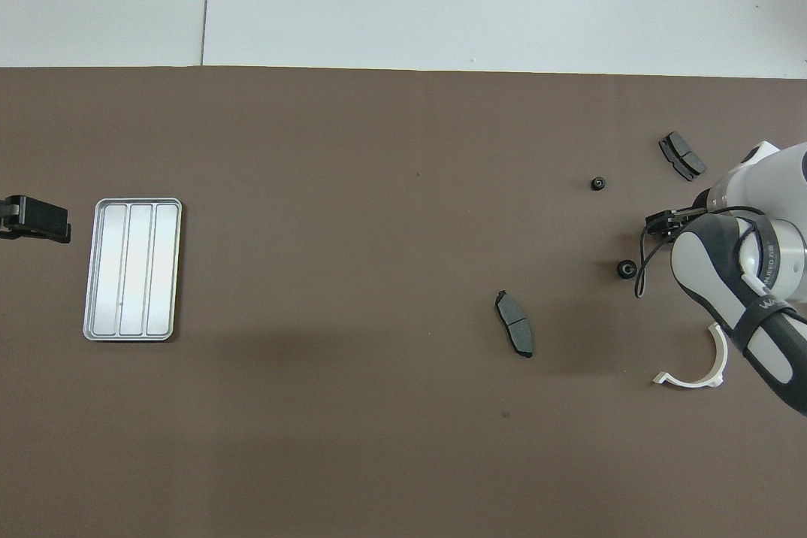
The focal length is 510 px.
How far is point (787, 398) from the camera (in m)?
0.477
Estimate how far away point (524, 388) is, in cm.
85.2
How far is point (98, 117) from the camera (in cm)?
92.2
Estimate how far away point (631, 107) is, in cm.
92.4
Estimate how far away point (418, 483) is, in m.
0.833
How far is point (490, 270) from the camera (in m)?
0.883
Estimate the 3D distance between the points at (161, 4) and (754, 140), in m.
1.107
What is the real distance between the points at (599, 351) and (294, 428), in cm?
52.3
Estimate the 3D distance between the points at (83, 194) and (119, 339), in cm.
26.3
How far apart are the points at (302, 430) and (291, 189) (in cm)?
40.9
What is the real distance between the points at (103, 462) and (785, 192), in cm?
102.0
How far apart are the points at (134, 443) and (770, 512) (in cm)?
102.6
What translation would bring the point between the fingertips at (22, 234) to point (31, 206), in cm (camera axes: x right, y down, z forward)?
7.3, -2.0, -8.5
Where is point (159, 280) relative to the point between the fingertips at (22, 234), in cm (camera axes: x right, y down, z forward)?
-0.3, 5.5, 30.2
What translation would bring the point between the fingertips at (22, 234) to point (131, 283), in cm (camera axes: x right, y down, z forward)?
-4.9, 6.0, 30.3
